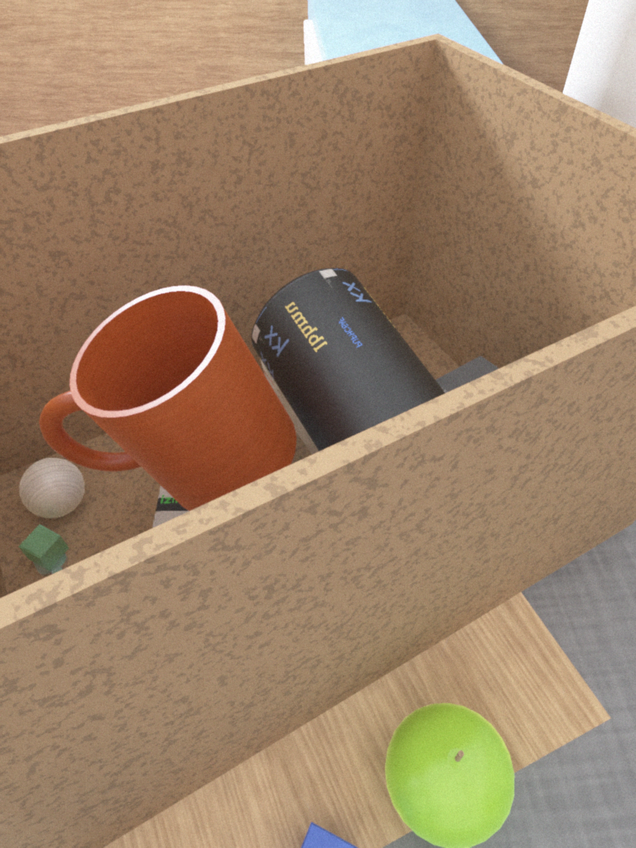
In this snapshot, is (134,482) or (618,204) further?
(134,482)

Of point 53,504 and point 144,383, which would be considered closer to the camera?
point 144,383

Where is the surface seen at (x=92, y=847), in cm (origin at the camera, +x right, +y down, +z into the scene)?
(-10.6, 19.9, 28.6)

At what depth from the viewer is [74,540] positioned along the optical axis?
1.317 feet

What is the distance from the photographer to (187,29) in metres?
2.232

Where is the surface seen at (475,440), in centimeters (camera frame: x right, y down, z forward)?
(5.2, 0.6, 19.9)

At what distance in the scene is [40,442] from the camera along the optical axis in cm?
43.5

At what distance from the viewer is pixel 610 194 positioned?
31.2cm

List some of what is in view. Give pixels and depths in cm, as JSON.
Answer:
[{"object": "block", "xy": [44, 546], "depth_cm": 37.4}, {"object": "mug", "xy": [188, 424], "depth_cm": 24.8}]

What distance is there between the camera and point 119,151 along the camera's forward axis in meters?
0.328

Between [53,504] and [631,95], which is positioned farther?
[53,504]

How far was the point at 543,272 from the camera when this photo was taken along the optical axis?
37.5 centimetres

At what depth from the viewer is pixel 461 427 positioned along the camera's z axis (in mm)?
188

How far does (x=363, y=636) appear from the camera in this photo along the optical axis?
278 mm

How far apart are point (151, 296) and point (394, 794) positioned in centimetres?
25.3

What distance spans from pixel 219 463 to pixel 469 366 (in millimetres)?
212

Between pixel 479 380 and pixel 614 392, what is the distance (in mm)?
76

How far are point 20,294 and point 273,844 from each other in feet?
1.059
